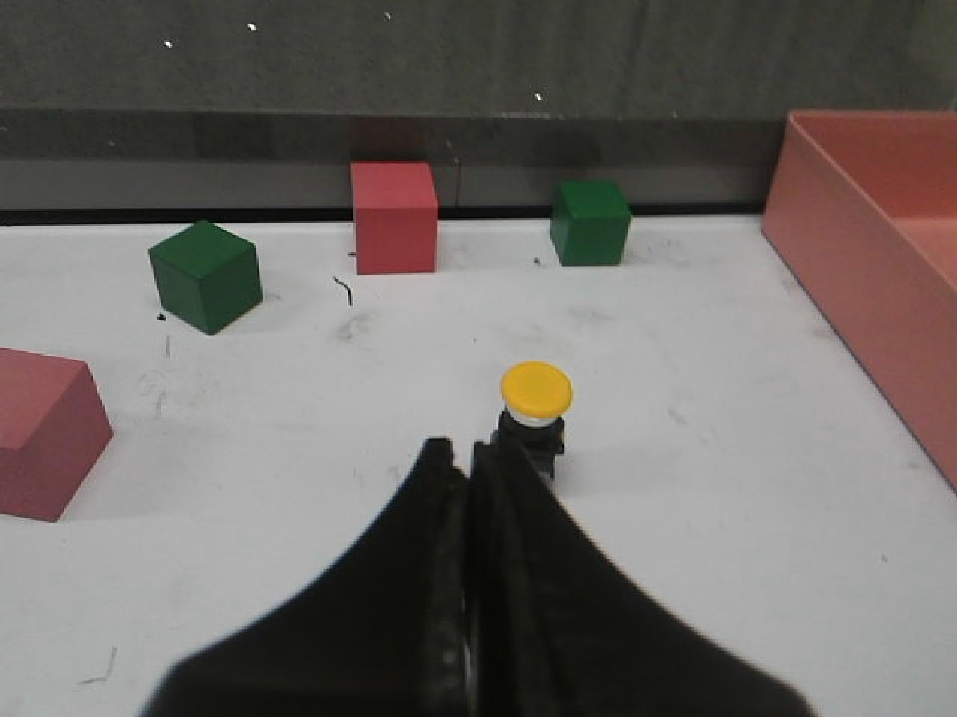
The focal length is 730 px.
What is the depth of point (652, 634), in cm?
6.8
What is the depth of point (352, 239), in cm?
58.0
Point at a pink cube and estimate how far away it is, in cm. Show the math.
Location: (54, 426)
Endpoints: (56, 357), (56, 519)
Span in pixels = 519 - 357 = 162 px
Physical span ~ 8.1 cm
Depth = focal length * physical span / span in pixels = 730 * 8.1 / 162 = 36.5 cm
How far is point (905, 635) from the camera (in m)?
0.37
